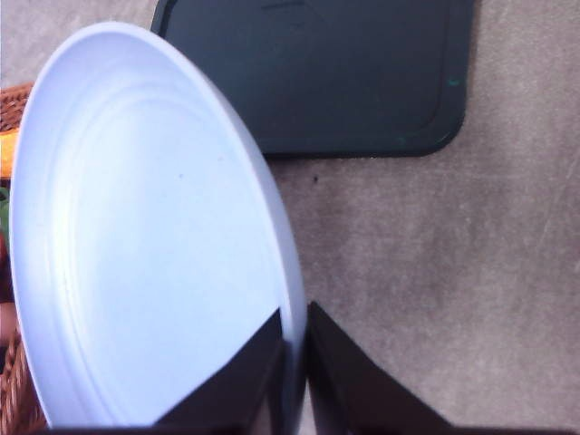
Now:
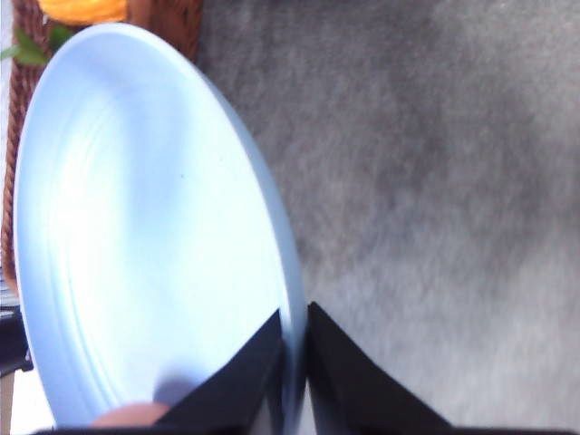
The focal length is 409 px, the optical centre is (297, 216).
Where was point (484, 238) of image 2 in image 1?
hidden
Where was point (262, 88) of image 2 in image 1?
hidden
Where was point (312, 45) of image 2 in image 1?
hidden
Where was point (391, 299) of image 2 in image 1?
hidden
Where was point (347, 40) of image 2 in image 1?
hidden
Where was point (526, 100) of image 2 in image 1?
[337, 244]
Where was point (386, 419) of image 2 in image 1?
on the gripper
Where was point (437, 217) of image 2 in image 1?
hidden
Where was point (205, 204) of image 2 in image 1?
[110, 322]
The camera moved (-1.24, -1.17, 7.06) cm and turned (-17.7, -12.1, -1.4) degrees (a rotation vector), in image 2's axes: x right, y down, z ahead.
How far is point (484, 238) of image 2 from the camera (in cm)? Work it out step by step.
In image 1: hidden, so can't triangulate
Depth: about 16.6 cm
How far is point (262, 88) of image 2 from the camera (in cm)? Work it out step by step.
In image 1: hidden, so can't triangulate
Depth: about 24.3 cm
